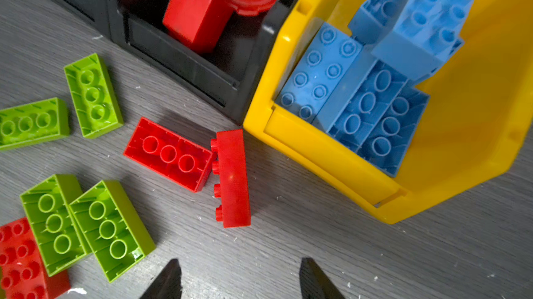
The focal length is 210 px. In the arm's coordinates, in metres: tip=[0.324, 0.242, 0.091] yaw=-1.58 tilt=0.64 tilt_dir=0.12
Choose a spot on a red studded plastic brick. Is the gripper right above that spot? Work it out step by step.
Red studded plastic brick: pixel (32, 289)
Spot straight below the gripper: (248, 232)
Error right in the picture ≈ -0.163 m
Error up in the picture ≈ -0.036 m
Picture right, in the arm's axes = (cos(yaw), sin(yaw)) = (cos(-1.58), sin(-1.58)) = (-0.009, -1.000)
Picture up, in the arm's axes = (-sin(yaw), cos(yaw)) = (1.000, -0.009)
Move = error right × picture right + error up × picture up = -0.163 × (-0.009, -1.000) + (-0.036) × (1.000, -0.009) = (-0.035, 0.163) m
Goal = tip + move = (0.324, 0.242) + (-0.035, 0.163) = (0.289, 0.405) m
Length of the move = √((-0.035)² + 0.163²) = 0.167 m
Lined up (within 0.02 m)? 0.167 ≥ 0.02, so no
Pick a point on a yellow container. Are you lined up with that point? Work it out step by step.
Yellow container: pixel (485, 89)
Spot straight below the gripper: (248, 232)
Error right in the picture ≈ 0.136 m
Error up in the picture ≈ 0.084 m
Picture right, in the arm's axes = (cos(yaw), sin(yaw)) = (cos(-1.58), sin(-1.58)) = (-0.009, -1.000)
Picture up, in the arm's axes = (-sin(yaw), cos(yaw)) = (1.000, -0.009)
Move = error right × picture right + error up × picture up = 0.136 × (-0.009, -1.000) + 0.084 × (1.000, -0.009) = (0.083, -0.137) m
Goal = tip + move = (0.324, 0.242) + (0.083, -0.137) = (0.407, 0.105) m
Length of the move = √(0.083² + (-0.137)²) = 0.160 m
Lined up (within 0.02 m)? 0.160 ≥ 0.02, so no
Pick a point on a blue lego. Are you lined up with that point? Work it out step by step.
Blue lego: pixel (354, 108)
Spot straight below the gripper: (248, 232)
Error right in the picture ≈ 0.073 m
Error up in the picture ≈ 0.083 m
Picture right, in the arm's axes = (cos(yaw), sin(yaw)) = (cos(-1.58), sin(-1.58)) = (-0.009, -1.000)
Picture up, in the arm's axes = (-sin(yaw), cos(yaw)) = (1.000, -0.009)
Move = error right × picture right + error up × picture up = 0.073 × (-0.009, -1.000) + 0.083 × (1.000, -0.009) = (0.082, -0.074) m
Goal = tip + move = (0.324, 0.242) + (0.082, -0.074) = (0.406, 0.168) m
Length of the move = √(0.082² + (-0.074)²) = 0.110 m
Lined up (within 0.02 m)? 0.110 ≥ 0.02, so no
